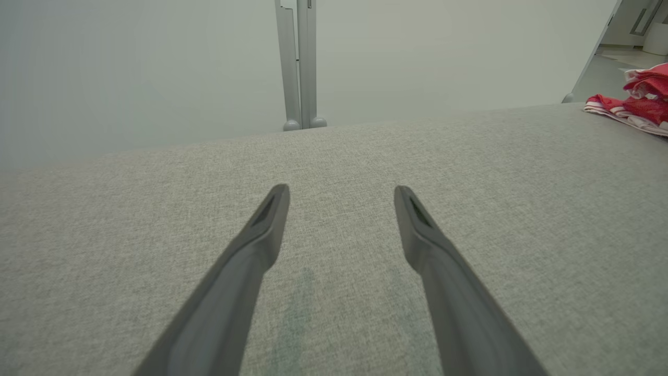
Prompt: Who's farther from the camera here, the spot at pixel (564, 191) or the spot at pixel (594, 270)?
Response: The spot at pixel (564, 191).

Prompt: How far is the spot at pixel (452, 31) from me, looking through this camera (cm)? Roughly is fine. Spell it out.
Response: Fifty-nine centimetres.

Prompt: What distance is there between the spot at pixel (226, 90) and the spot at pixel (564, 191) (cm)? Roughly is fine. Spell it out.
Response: Fifty-five centimetres.

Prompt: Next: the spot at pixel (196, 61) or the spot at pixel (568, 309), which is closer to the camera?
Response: The spot at pixel (568, 309).

